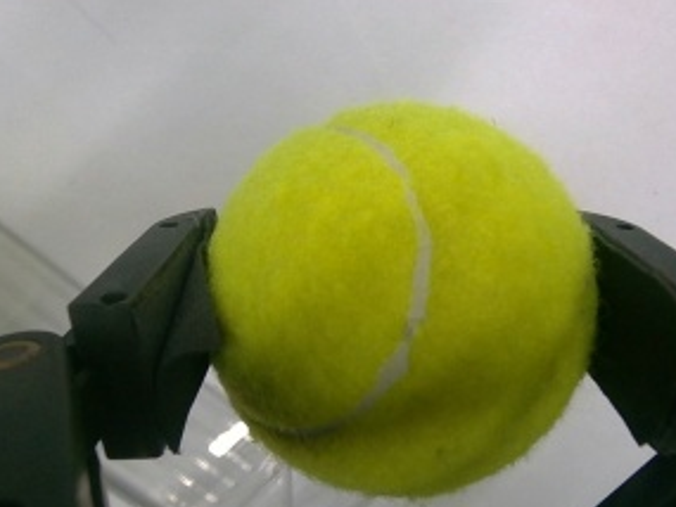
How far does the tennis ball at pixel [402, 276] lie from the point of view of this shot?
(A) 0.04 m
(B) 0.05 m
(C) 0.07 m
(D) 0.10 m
C
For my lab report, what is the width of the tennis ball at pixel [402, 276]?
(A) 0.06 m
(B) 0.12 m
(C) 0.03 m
A
